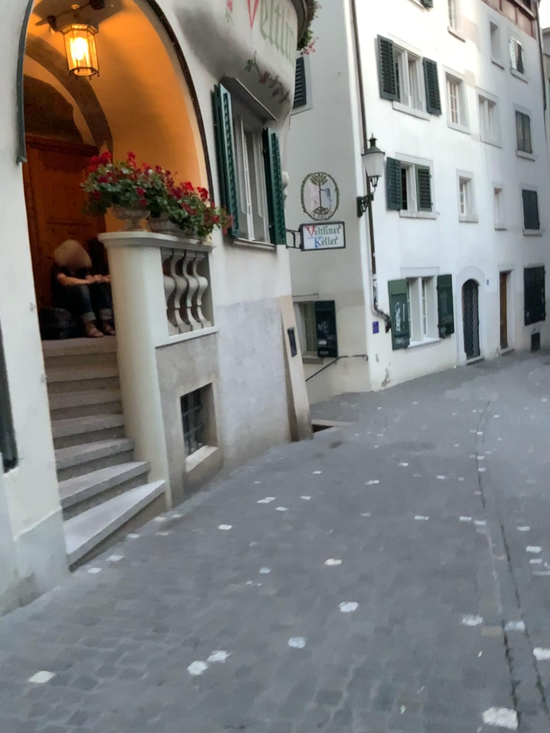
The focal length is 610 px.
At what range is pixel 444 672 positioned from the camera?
2.50 m

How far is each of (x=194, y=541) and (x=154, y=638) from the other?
1408 mm

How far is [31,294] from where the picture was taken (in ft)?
11.3

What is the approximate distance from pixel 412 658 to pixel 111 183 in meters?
3.81

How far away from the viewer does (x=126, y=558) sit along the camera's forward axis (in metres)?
3.91

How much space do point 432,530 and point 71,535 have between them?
2.50 m

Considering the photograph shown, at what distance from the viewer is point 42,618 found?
3.01 metres

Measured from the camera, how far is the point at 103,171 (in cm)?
472

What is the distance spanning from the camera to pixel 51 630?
9.48 ft

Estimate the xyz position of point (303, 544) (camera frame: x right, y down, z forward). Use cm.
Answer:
(20, 126, 414)

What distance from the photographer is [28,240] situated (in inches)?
197

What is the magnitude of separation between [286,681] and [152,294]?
126 inches

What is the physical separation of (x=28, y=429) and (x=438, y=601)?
238cm

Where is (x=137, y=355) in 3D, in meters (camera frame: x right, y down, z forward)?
(-1.09, -0.03, 4.87)

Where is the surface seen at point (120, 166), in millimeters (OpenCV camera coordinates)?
(-1197, -1501, 4762)

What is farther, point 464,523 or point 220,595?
point 464,523

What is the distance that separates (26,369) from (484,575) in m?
2.86

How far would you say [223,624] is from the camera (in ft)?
9.65

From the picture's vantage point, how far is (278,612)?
3.08m
